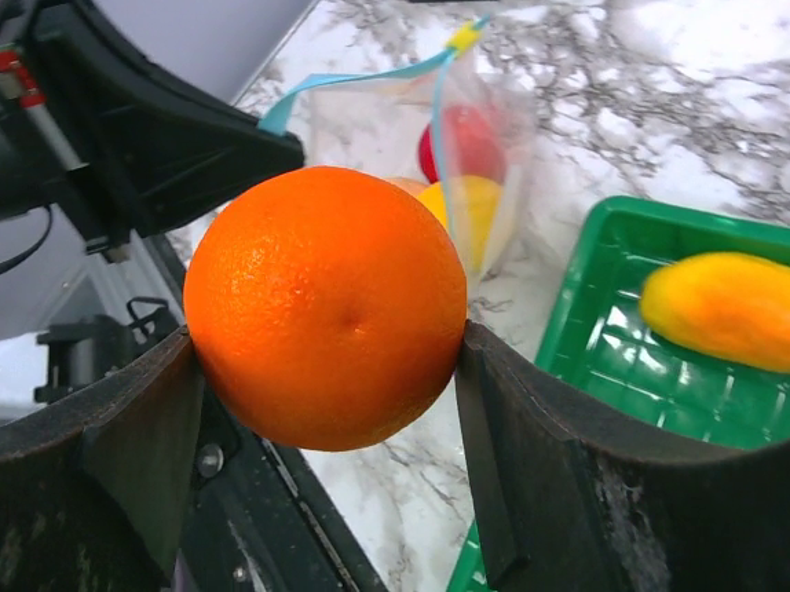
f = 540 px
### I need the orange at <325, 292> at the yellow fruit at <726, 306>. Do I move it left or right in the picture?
right

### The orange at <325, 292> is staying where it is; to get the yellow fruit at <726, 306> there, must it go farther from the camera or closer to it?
closer

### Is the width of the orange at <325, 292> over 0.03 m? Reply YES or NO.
YES

